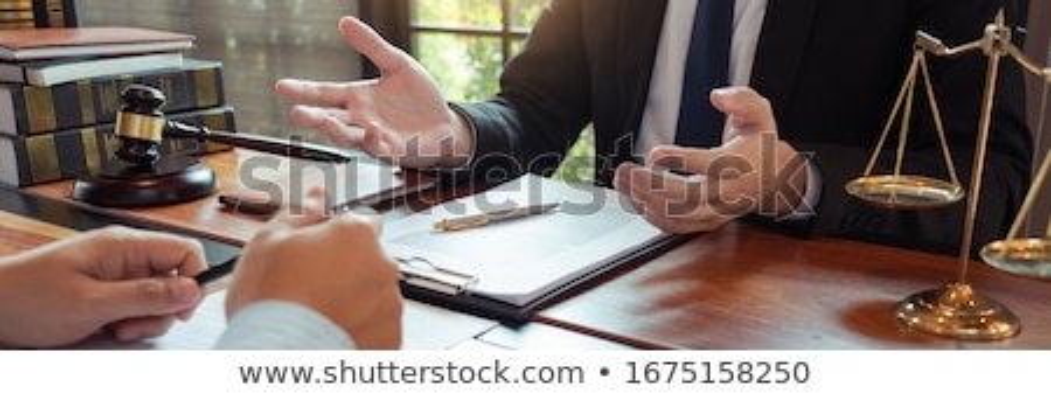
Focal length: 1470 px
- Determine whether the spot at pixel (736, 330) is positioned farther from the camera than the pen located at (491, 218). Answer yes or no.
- no
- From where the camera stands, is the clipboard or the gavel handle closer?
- the clipboard
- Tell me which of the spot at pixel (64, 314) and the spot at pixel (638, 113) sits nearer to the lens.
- the spot at pixel (64, 314)
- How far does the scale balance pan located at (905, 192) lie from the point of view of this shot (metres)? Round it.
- 1.4 meters
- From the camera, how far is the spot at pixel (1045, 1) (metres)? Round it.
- 2.1 meters
